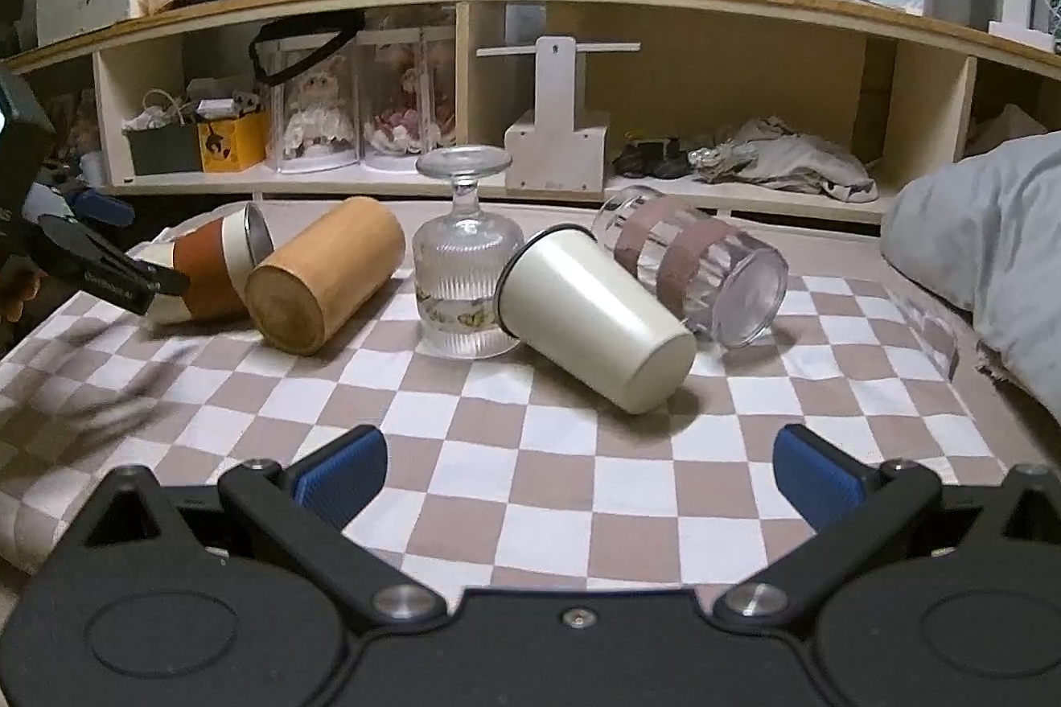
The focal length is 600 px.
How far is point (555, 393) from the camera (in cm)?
34.4
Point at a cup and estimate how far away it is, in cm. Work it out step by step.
Location: (565, 298)
Endpoints: (518, 252), (666, 399)
Apparent size = √((666 - 518)² + (399 - 252)²) = 209 px
Actual size ≈ 11.9 cm
Distance = focal length × actual size / apparent size = 600 × 11.9 / 209 = 34.2 cm
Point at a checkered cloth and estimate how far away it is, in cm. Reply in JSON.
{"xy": [520, 479], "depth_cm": 28.1}
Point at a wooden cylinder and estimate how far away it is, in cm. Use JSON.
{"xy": [310, 286], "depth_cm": 34.0}
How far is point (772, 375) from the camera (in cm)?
36.1
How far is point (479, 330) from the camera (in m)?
0.367
